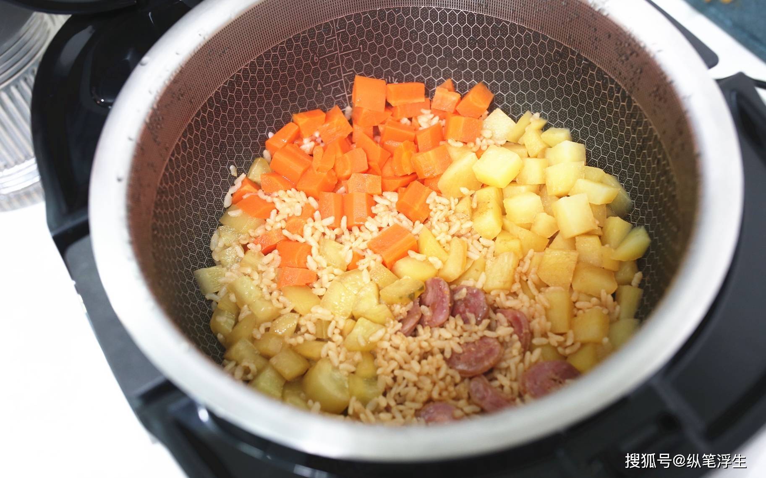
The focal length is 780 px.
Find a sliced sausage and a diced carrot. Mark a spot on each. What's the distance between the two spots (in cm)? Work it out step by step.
Sliced sausage: pixel (477, 357), depth ~ 28.8 cm
Diced carrot: pixel (393, 244), depth ~ 31.8 cm
Difference in the image plane ~ 5.2 cm
Depth difference = 31.8 - 28.8 = 3.0 cm
Distance = sqrt(difference in the image plane**2 + depth difference**2) = sqrt(5.2**2 + 3.0**2) = 6.0 cm
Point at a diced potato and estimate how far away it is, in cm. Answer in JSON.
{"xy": [497, 166], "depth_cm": 32.1}
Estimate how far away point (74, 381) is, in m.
0.312
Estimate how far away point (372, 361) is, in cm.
29.7
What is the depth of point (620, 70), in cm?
28.8
